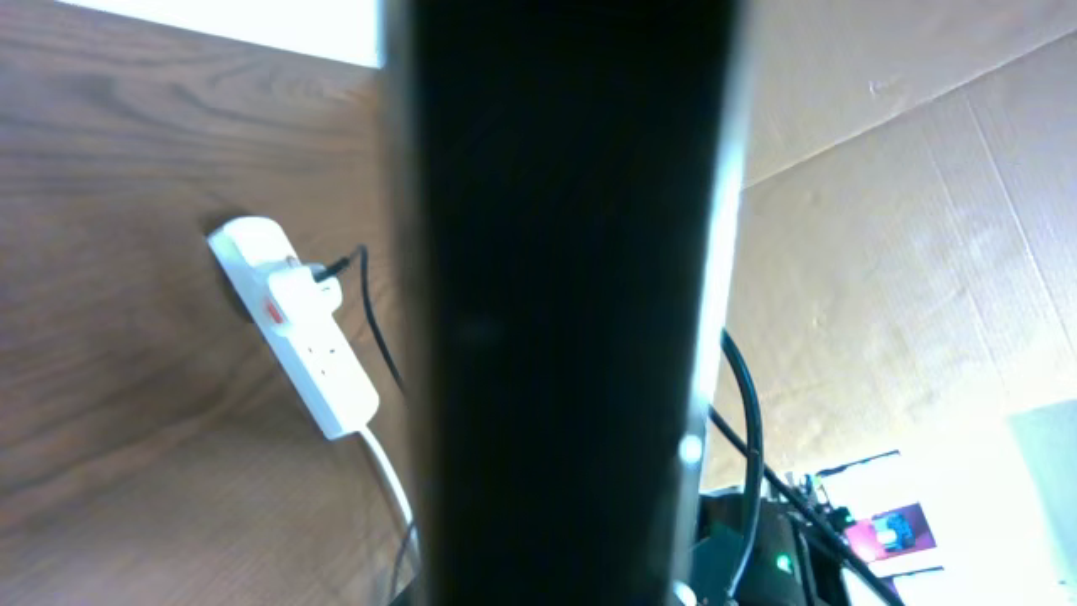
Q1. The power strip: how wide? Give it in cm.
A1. Approx. 7.1 cm.

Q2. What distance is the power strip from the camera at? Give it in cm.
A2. Approx. 44.0 cm.

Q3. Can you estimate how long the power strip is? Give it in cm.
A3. Approx. 20.6 cm.

